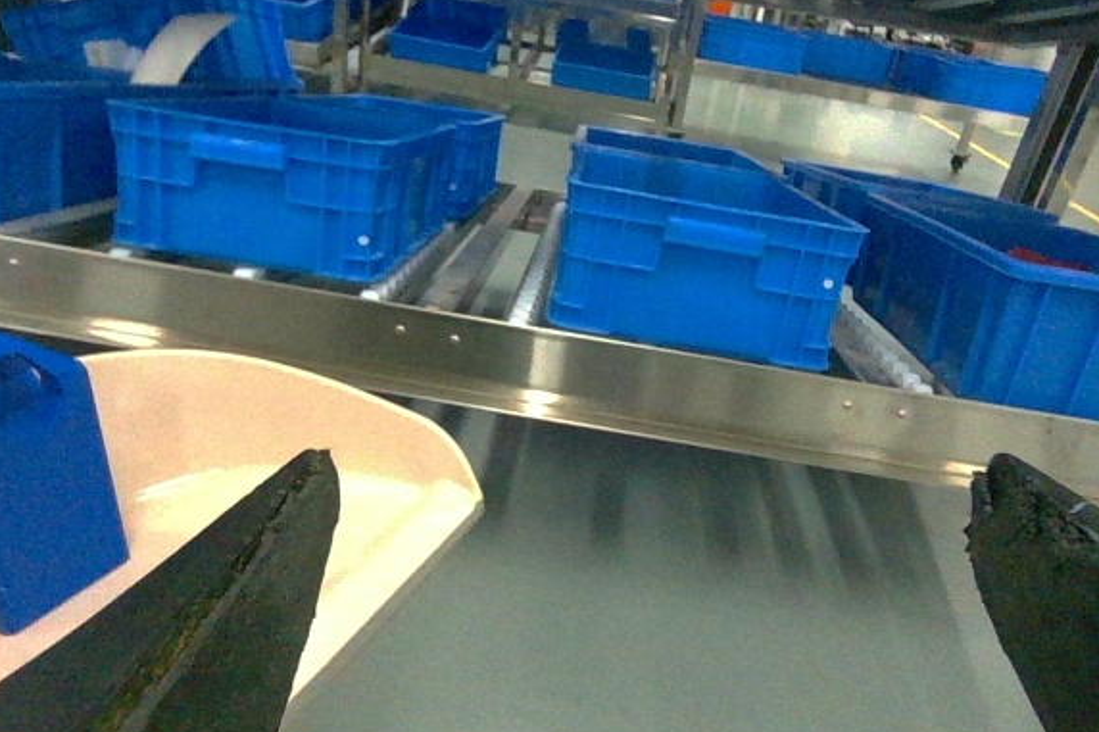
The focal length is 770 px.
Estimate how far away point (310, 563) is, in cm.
9.3
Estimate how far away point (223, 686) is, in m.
0.075
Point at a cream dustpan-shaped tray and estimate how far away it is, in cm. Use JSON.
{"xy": [198, 425], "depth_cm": 32.8}
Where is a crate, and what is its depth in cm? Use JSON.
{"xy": [690, 248], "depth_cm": 78.2}
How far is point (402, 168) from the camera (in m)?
0.921
